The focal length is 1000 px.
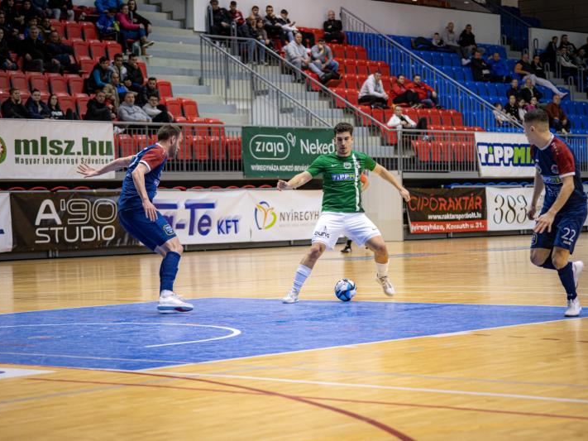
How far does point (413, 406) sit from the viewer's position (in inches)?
215

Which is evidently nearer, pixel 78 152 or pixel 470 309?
pixel 470 309

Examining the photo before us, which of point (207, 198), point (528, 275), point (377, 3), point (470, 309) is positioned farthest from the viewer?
point (377, 3)

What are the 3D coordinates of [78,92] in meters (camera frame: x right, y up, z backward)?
(-5.37, 3.20, -25.14)

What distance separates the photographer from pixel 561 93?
122ft

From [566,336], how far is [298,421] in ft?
12.4

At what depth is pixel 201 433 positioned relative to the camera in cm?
494

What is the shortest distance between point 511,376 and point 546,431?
1.62m

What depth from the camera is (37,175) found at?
22.6 m

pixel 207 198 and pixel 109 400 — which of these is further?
pixel 207 198

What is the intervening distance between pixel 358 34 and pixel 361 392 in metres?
30.2

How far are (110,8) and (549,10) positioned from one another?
76.9 ft

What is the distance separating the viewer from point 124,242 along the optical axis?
2447cm

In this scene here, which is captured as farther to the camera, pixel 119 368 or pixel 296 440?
pixel 119 368

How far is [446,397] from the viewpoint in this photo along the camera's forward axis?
18.7ft

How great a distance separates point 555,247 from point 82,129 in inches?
604

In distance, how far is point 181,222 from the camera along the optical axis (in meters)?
24.8

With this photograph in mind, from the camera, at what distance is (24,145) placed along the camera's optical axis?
2229cm

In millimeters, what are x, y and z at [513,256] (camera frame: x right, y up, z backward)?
(4402, -728, -20062)

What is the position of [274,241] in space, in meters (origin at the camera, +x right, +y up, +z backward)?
(-0.53, -0.55, -26.79)

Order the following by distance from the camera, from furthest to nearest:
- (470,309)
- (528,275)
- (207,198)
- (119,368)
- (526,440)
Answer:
(207,198), (528,275), (470,309), (119,368), (526,440)

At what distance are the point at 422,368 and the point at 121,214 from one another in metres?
5.56

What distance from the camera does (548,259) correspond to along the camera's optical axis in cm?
997
